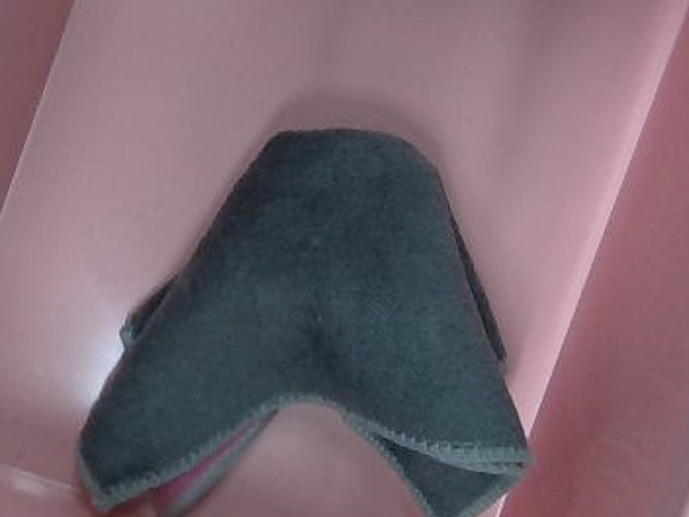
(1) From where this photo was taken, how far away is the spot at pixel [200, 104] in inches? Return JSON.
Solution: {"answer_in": 13.2}
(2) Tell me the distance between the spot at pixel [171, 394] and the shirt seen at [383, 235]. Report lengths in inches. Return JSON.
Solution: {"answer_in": null}
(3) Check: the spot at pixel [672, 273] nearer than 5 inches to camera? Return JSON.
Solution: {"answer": false}
